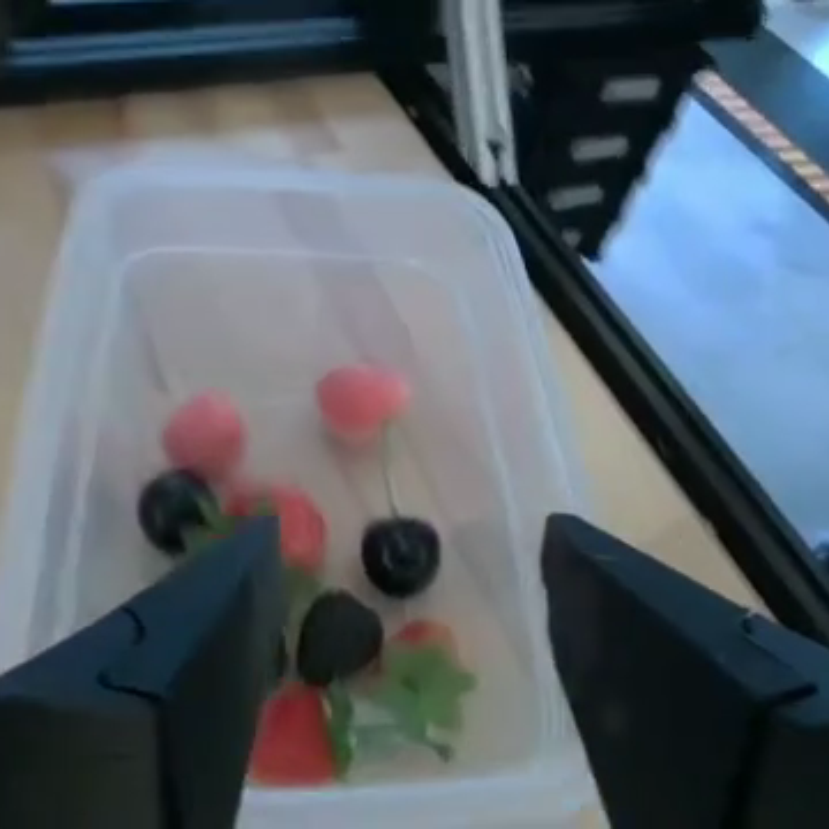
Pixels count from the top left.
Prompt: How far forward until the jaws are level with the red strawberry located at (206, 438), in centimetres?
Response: 12.7 centimetres

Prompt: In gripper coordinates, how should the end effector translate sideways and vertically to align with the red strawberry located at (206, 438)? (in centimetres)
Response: 5.6 centimetres left, 3.2 centimetres down

